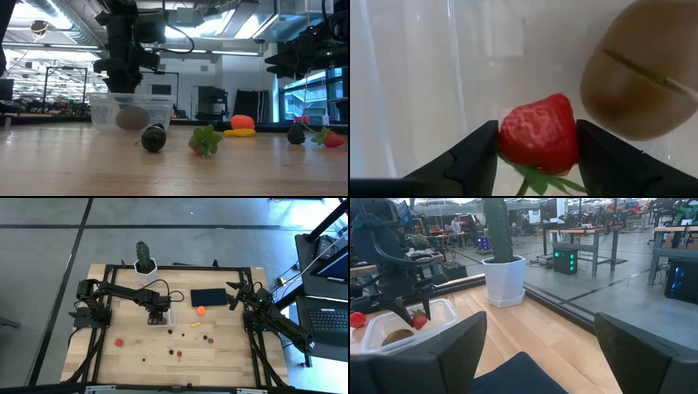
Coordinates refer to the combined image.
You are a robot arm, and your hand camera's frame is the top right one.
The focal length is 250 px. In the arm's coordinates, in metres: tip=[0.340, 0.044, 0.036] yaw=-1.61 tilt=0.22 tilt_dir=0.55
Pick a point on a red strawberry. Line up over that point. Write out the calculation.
Red strawberry: pixel (538, 134)
Spot straight below the gripper: (539, 131)
Gap right in the picture ~ 0.000 m
Gap up in the picture ~ 0.005 m
Picture right, in the arm's axes = (cos(yaw), sin(yaw)) = (cos(-1.61), sin(-1.61)) = (-0.039, -0.999)
Picture up, in the arm's axes = (-sin(yaw), cos(yaw)) = (0.999, -0.039)
Move = gap right * picture right + gap up * picture up = 0.000 * (-0.039, -0.999) + 0.005 * (0.999, -0.039) = (0.005, 0.000) m
Target = tip + move = (0.340, 0.044) + (0.005, 0.000) = (0.345, 0.044) m
Distance to move = sqrt(0.005**2 + 0.000**2) = 0.005 m
Lined up already (within 0.02 m)? 0.005 < 0.02, so yes
